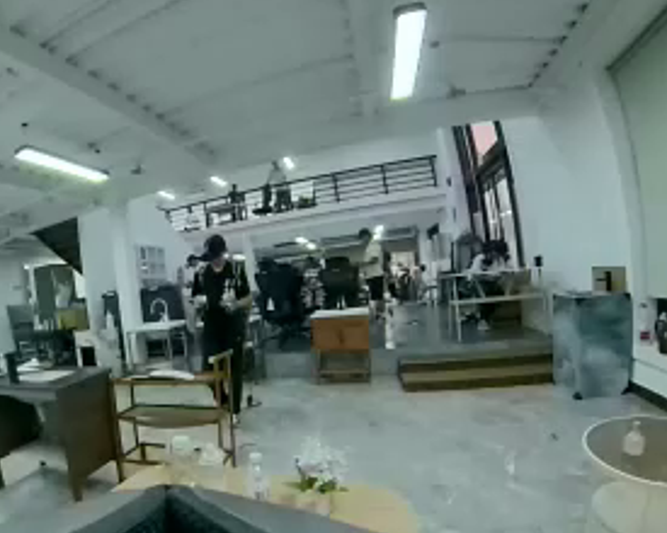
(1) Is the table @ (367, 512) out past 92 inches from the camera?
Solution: No.
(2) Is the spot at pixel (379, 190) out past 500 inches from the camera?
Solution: No.
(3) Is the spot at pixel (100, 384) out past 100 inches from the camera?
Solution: No.
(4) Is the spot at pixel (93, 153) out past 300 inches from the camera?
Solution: No.
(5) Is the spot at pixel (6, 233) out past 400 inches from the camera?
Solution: No.
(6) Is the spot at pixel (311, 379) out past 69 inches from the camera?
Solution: Yes.
